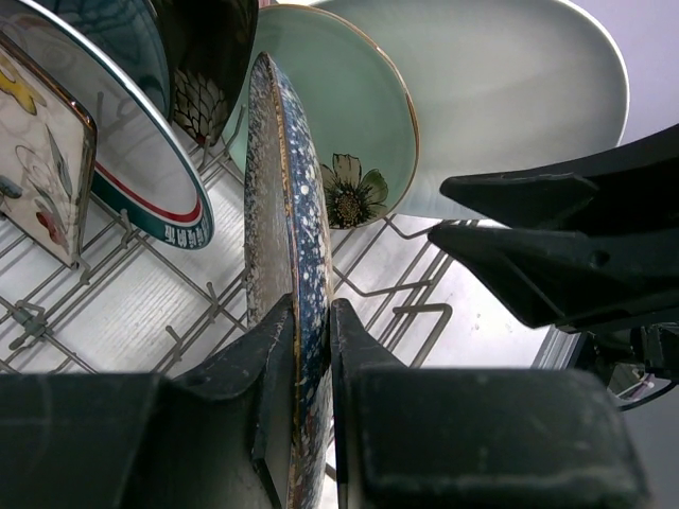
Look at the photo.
farther from camera: the surface at (636, 170) or the surface at (553, 86)?
the surface at (553, 86)

From this vantage point, how far off is the surface at (205, 382)? (in metres) A rough figure will do.
0.07 m

What is the distance between the camera and the surface at (602, 58)? (in metres) A rough figure will do.
0.24 m

Please identify which of the surface at (311, 217) and the surface at (123, 227) is nearest the camera.
the surface at (311, 217)

Depth estimate for the surface at (148, 262), please. (in metres) A rough figure will do.
0.40 m

Estimate how far the surface at (311, 217) lies from the surface at (148, 262) in the physical scene. (in metres) A rough figure will do.
0.32 m

